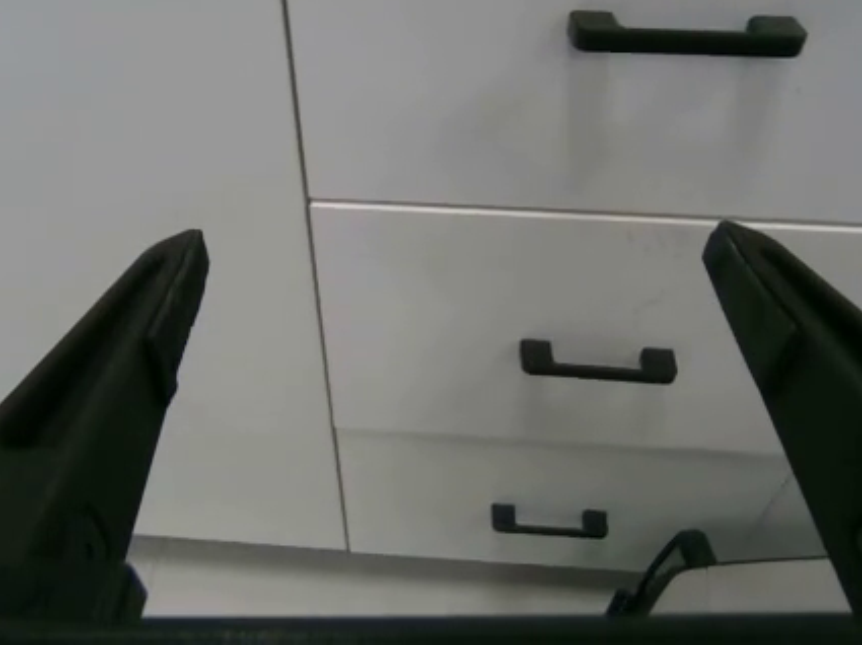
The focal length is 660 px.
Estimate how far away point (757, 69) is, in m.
0.325
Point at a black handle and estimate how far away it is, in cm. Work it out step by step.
Location: (773, 35)
Edge pixels: (568, 31), (805, 38)
Apparent size = sqrt((805 - 568)^2 + (38 - 31)^2) = 237 px
True size ≈ 10.5 cm
Distance = focal length * true size / apparent size = 660 * 10.5 / 237 = 29.2 cm
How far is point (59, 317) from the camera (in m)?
0.454
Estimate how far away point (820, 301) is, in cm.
10.2
